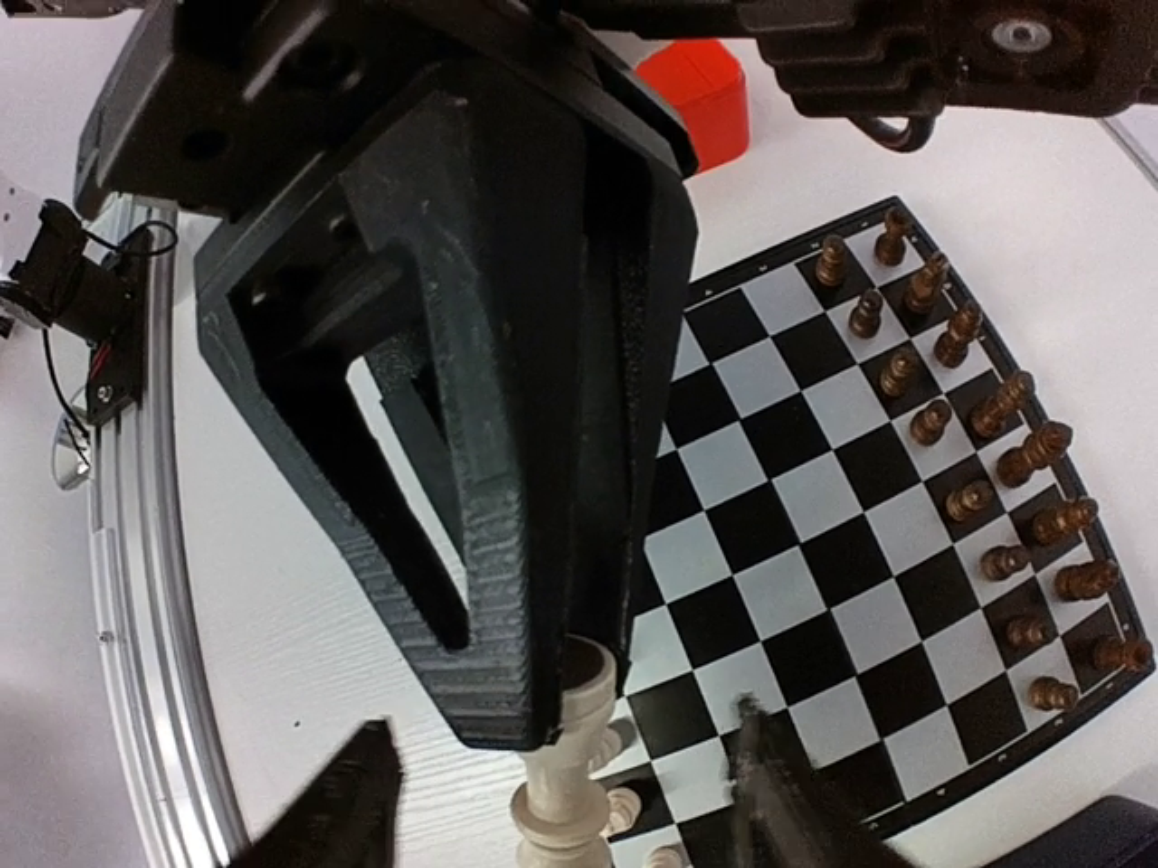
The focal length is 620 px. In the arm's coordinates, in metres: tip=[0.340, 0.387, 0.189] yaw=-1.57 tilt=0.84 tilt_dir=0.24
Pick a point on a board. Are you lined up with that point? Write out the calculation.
Board: at (815, 586)
Spot straight below the gripper: (561, 751)
Error right in the picture ~ 0.067 m
Error up in the picture ~ 0.038 m
Picture right, in the arm's axes = (cos(yaw), sin(yaw)) = (cos(-1.57), sin(-1.57)) = (0.001, -1.000)
Picture up, in the arm's axes = (-sin(yaw), cos(yaw)) = (1.000, 0.001)
Move = error right * picture right + error up * picture up = 0.067 * (0.001, -1.000) + 0.038 * (1.000, 0.001) = (0.038, -0.067) m
Target = tip + move = (0.340, 0.387) + (0.038, -0.067) = (0.378, 0.320) m
Distance to move = sqrt(0.038**2 + (-0.067)**2) = 0.077 m
Lined up (within 0.02 m)? 0.077 >= 0.02, so no
